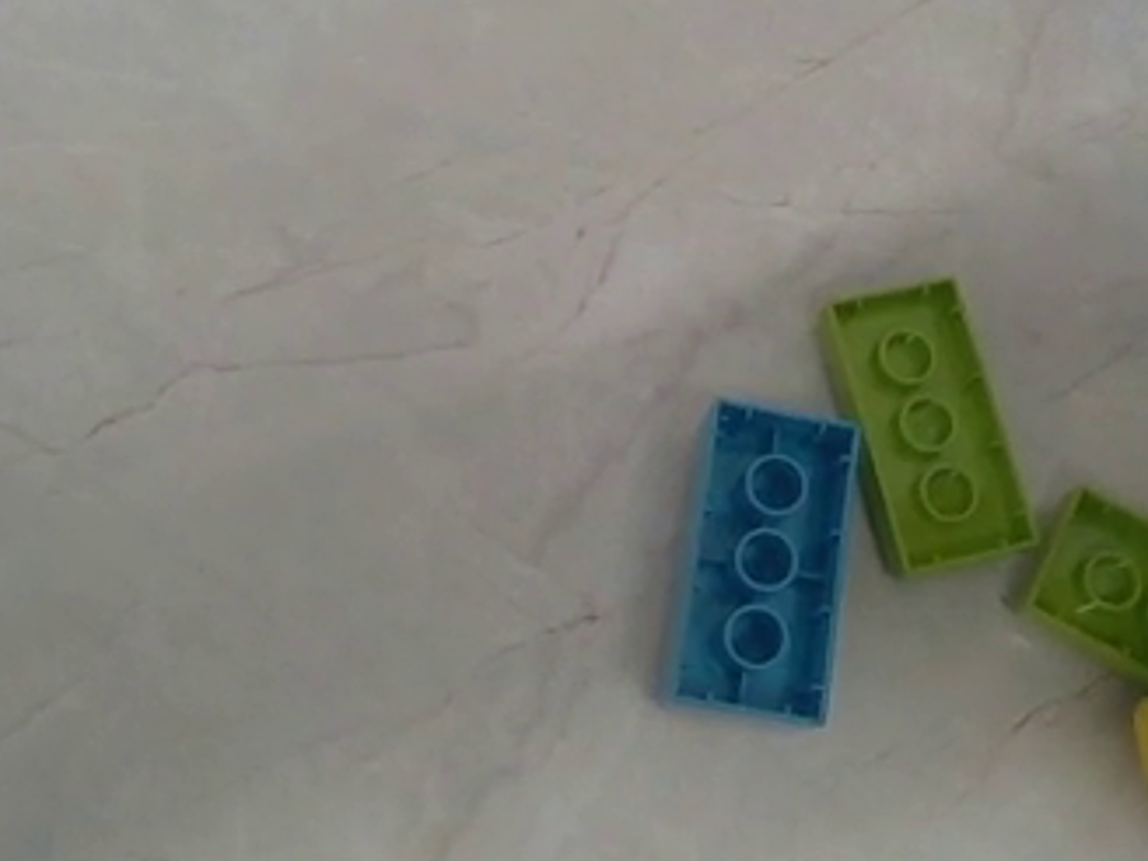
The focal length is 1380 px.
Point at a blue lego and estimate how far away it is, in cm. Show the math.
Pixel: (768, 558)
Edge pixels: (744, 708), (789, 414)
Size in pixels = √((789 − 744)² + (708 − 414)²) = 297 px
Actual size ≈ 6.2 cm
Distance from the camera = focal length × actual size / size in pixels = 1380 × 6.2 / 297 = 28.8 cm
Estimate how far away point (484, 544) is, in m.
0.298
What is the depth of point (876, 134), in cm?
33.4
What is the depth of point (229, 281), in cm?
30.8
